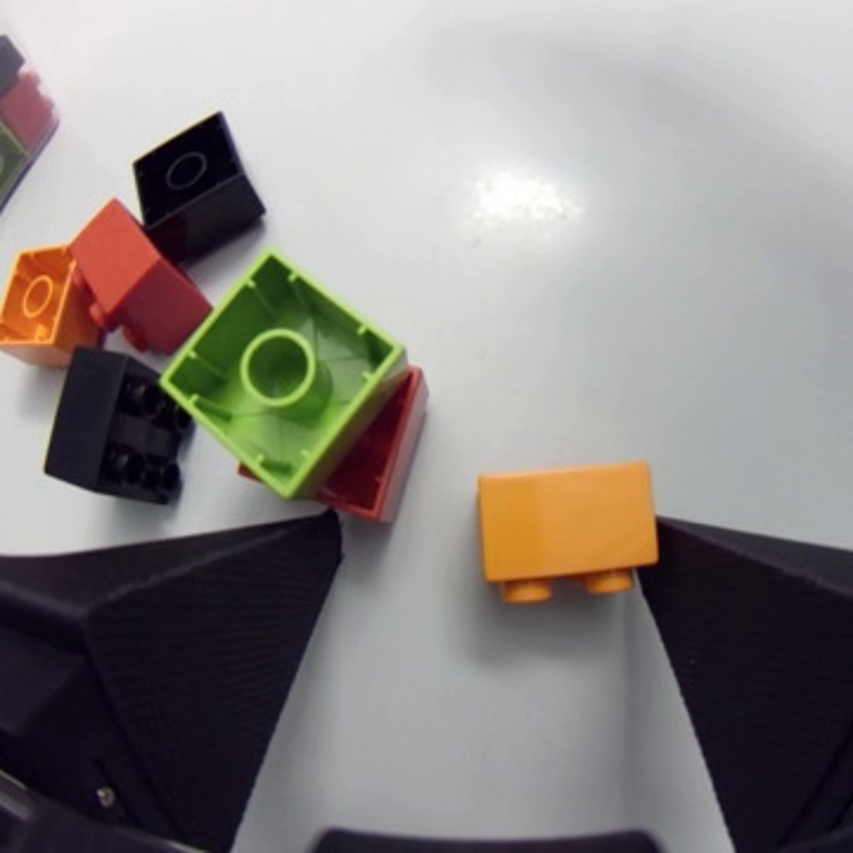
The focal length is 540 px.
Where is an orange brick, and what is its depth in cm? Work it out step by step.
Position in the image: (567, 520)
Opposite edges: (563, 470), (572, 577)
Span in pixels = sqrt((572 - 563)^2 + (577 - 470)^2) = 107 px
Actual span: about 1.9 cm
Distance from the camera = focal length * actual span / span in pixels = 540 * 1.9 / 107 = 9.6 cm
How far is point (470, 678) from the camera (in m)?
0.11
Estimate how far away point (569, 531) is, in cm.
9.1
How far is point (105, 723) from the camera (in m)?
0.04
